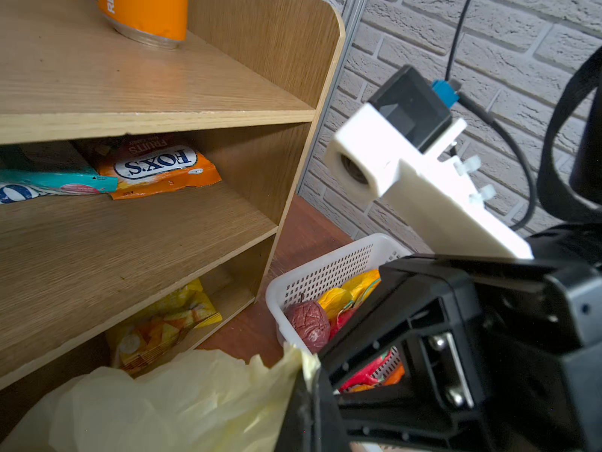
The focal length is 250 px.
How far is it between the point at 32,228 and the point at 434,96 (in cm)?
33.2

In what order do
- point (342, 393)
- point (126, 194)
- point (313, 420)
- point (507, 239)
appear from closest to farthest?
point (313, 420), point (507, 239), point (342, 393), point (126, 194)

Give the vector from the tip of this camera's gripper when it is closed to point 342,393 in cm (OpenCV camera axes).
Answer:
(1.7, 2.1, 2.7)

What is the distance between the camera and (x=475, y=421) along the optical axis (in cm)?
9.1

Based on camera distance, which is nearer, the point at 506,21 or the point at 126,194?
the point at 126,194

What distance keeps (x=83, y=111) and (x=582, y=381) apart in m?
0.21

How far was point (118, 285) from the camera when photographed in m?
0.23

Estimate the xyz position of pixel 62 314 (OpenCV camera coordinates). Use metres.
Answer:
(-0.180, 0.063, 0.198)

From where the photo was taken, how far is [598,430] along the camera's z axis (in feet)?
0.22

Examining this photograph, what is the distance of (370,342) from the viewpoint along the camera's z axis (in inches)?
3.90

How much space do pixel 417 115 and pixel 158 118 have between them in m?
0.14

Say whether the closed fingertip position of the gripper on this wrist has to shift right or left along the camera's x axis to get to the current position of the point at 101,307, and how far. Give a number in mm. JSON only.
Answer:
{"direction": "left", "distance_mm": 163}

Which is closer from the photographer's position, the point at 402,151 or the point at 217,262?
the point at 402,151

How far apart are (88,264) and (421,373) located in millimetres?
273

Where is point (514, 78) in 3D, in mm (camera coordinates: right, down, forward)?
(388, -248, 450)

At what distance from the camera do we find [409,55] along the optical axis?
1.796 feet

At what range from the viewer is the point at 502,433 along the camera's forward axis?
0.09 metres

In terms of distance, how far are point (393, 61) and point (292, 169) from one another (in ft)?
1.44

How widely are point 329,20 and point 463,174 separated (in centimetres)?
20.3

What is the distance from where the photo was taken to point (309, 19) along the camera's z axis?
9.76 inches

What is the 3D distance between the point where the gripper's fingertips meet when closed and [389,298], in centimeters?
4.8

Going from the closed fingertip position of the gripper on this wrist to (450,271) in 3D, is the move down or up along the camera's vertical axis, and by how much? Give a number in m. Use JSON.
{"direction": "up", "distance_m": 0.037}

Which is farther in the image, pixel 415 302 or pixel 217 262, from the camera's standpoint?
pixel 217 262

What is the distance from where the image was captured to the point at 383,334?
9.8 centimetres

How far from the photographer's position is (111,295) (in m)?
0.22

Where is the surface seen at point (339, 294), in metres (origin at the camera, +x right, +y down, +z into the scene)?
(0.073, 0.119, 0.458)

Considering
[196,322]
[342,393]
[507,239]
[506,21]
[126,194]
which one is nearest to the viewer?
[507,239]
